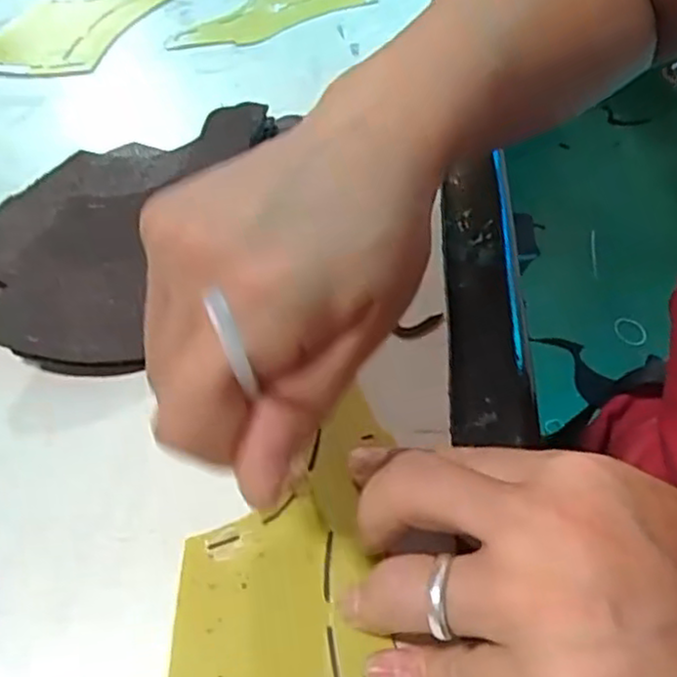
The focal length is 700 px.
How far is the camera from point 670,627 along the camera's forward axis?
0.542 ft

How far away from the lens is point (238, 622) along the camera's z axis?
23.0 cm

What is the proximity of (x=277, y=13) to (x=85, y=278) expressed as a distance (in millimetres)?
234

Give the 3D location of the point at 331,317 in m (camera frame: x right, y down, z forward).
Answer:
(-0.002, -0.005, 0.186)

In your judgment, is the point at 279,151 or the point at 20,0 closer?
the point at 279,151

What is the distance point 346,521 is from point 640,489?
10.1 centimetres

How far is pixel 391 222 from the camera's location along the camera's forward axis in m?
0.197

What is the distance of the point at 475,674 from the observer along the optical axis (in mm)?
190

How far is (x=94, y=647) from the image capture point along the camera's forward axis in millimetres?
231

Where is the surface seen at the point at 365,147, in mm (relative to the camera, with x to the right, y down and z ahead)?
(8, -58, 213)

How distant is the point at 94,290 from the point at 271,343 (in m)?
0.147

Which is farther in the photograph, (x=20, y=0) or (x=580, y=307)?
(x=580, y=307)

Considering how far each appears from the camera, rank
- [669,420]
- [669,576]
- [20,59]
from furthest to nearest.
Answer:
[20,59], [669,420], [669,576]

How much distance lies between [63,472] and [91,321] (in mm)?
63

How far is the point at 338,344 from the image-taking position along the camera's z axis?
190 mm

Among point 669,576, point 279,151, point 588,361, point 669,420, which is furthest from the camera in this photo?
point 588,361

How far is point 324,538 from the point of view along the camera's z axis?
9.69 inches

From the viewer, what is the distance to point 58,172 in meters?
0.341

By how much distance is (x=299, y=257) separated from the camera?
18.1 cm

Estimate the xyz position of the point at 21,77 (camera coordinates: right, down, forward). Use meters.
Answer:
(-0.183, -0.151, 0.413)

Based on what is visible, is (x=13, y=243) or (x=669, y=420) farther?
(x=13, y=243)

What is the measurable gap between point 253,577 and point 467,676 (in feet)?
0.260

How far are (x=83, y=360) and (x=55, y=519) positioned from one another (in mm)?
63
